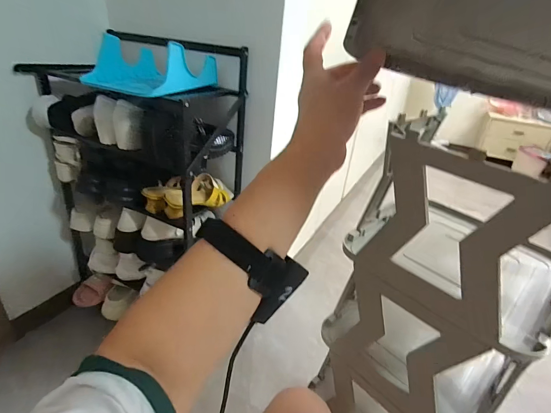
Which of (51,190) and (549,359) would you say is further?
(549,359)

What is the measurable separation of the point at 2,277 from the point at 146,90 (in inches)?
27.68

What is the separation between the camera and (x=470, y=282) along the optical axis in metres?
0.314

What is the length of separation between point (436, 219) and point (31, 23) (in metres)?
1.176

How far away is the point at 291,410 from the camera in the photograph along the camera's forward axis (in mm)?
440

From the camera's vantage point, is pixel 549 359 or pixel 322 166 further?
pixel 549 359

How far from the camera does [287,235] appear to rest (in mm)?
286

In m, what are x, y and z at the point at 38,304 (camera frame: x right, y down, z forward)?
(-0.750, 0.311, 1.029)

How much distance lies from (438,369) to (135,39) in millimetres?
977

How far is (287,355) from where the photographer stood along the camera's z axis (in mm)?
1034

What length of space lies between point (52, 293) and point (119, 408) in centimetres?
109.8

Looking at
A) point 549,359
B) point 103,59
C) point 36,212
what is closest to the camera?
point 103,59

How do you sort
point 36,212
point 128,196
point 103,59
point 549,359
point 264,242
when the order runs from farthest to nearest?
point 549,359 → point 36,212 → point 128,196 → point 103,59 → point 264,242

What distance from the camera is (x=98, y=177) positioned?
87.0 cm

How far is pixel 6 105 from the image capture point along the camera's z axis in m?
0.885

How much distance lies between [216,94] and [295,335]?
793 millimetres

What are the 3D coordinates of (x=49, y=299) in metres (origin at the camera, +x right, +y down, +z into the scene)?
(-0.735, 0.302, 1.055)

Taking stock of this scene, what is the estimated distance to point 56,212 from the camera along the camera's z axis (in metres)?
1.022

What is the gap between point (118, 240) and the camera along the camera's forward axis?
0.928 metres

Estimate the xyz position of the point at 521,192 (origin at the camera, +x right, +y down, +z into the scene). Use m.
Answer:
(0.205, -0.012, 0.268)

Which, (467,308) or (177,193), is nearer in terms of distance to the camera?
(467,308)

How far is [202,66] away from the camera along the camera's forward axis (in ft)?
2.522

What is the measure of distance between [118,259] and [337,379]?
792mm
